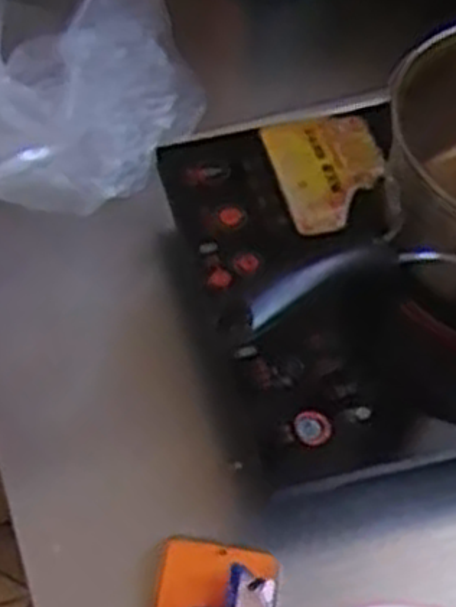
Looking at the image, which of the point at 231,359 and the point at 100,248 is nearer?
the point at 231,359

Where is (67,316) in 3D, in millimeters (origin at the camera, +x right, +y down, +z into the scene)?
(-123, 10, 806)

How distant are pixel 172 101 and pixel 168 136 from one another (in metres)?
0.03

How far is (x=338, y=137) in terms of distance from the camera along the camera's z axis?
79.3 cm

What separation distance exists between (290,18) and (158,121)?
13.51 inches

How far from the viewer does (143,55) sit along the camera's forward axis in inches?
29.71

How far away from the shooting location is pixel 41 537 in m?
0.67

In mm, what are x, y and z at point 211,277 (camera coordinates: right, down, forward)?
(-11, -17, 701)

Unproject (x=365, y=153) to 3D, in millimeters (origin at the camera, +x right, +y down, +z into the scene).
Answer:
(98, -108, 783)

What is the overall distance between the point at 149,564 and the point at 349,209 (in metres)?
0.28

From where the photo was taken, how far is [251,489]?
0.71 metres

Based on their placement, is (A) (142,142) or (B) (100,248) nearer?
(A) (142,142)

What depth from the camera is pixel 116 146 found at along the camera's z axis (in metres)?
0.72

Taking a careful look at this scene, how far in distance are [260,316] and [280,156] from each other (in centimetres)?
24.8

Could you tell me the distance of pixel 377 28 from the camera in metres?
1.01

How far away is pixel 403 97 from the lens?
71.8 cm

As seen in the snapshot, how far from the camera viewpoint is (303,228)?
0.74 metres

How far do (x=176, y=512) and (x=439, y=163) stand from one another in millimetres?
296

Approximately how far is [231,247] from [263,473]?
154mm

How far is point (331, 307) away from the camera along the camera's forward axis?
0.76 m
